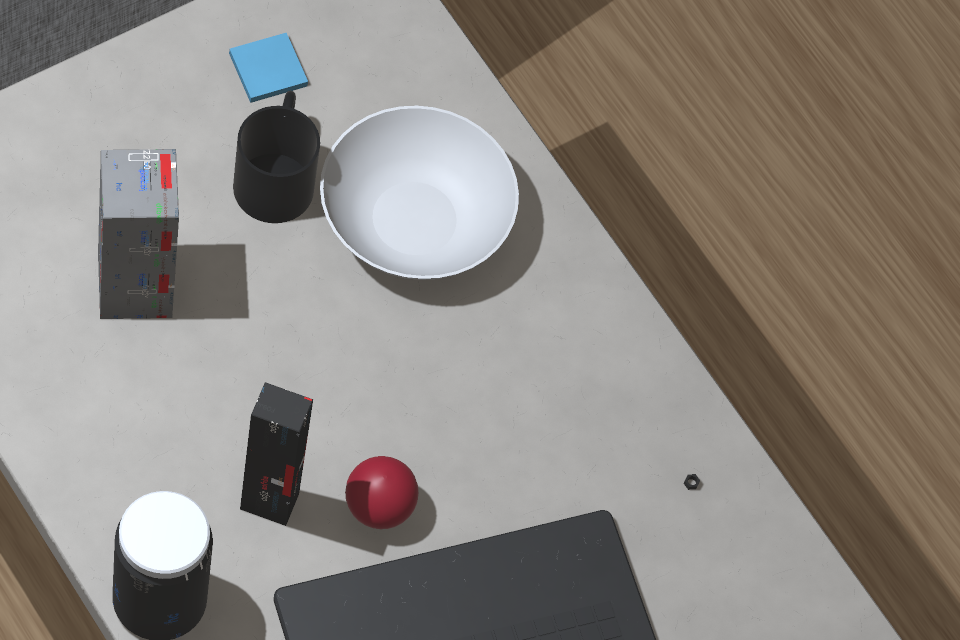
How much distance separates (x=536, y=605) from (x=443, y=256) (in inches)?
14.57

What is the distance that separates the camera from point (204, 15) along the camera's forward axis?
3.422m

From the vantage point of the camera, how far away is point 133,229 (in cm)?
310.6

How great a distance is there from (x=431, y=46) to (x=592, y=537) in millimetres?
551

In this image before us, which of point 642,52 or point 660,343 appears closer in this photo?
point 660,343

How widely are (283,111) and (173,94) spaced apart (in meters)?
0.147

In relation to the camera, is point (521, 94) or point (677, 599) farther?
point (521, 94)

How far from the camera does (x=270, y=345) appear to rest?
3259mm

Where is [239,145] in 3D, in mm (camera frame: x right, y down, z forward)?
(-225, -163, 3255)

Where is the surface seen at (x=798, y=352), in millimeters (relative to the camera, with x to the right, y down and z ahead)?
(385, 39, 4208)

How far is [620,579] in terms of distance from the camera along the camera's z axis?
3.173 m

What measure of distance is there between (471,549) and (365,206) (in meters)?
0.372

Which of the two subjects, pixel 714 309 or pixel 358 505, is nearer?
pixel 358 505

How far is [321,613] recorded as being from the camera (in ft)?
10.251

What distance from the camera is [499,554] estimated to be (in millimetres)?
3171

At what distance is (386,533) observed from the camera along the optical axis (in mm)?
3182

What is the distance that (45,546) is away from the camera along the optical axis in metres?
3.981
